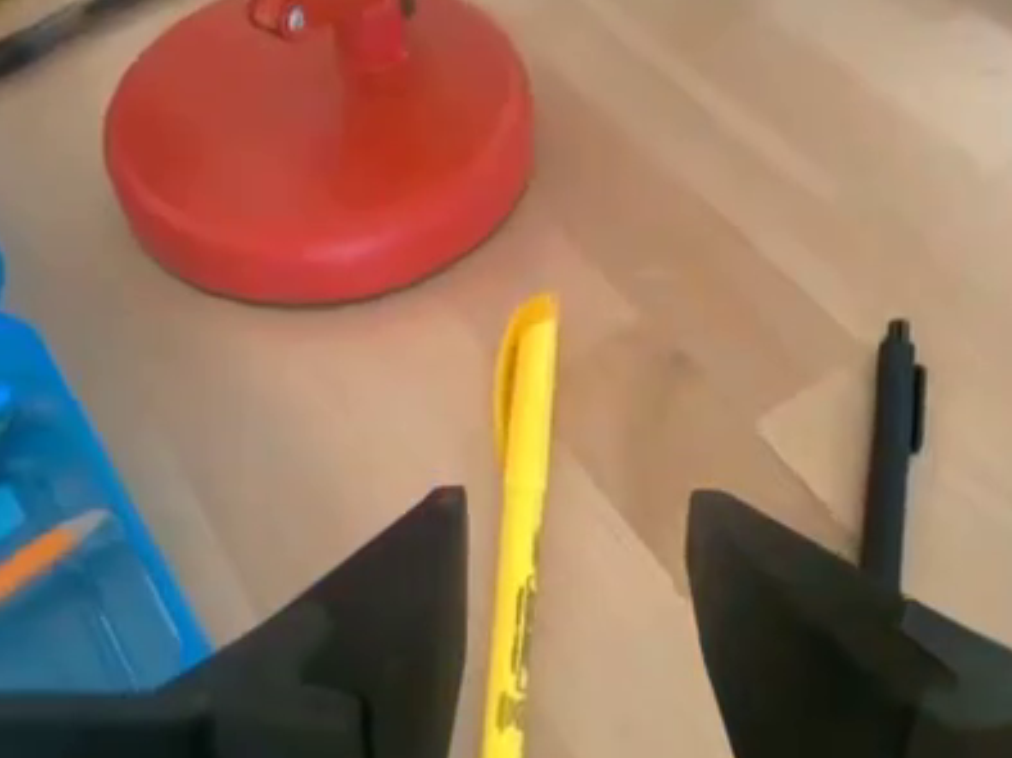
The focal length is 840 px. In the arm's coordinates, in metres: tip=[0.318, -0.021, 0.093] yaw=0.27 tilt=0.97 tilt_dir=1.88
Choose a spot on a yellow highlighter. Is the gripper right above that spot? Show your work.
Yellow highlighter: at (514, 543)
Going straight down, the gripper lands at: (581, 735)
Offset right in the image ≈ -0.014 m
Offset up in the image ≈ 0.044 m
Image right, in the arm's axes = (cos(yaw), sin(yaw)) = (cos(0.27), sin(0.27)) = (0.964, 0.267)
Image up, in the arm's axes = (-sin(yaw), cos(yaw)) = (-0.267, 0.964)
Move = offset right * image right + offset up * image up = -0.014 * (0.964, 0.267) + 0.044 * (-0.267, 0.964) = (-0.025, 0.039) m
Goal = tip + move = (0.318, -0.021) + (-0.025, 0.039) = (0.293, 0.018) m
Length of the move = sqrt((-0.025)^2 + 0.039^2) = 0.046 m
Lined up (within 0.02 m)? 0.046 >= 0.02, so no
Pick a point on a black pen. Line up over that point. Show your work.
Black pen: at (892, 440)
Going straight down, the gripper lands at: (581, 735)
Offset right in the image ≈ 0.089 m
Offset up in the image ≈ 0.074 m
Image right, in the arm's axes = (cos(yaw), sin(yaw)) = (cos(0.27), sin(0.27)) = (0.964, 0.267)
Image up, in the arm's axes = (-sin(yaw), cos(yaw)) = (-0.267, 0.964)
Move = offset right * image right + offset up * image up = 0.089 * (0.964, 0.267) + 0.074 * (-0.267, 0.964) = (0.066, 0.095) m
Goal = tip + move = (0.318, -0.021) + (0.066, 0.095) = (0.384, 0.074) m
Length of the move = sqrt(0.066^2 + 0.095^2) = 0.116 m
Lined up before the move (within 0.02 m)? 0.116 >= 0.02, so no
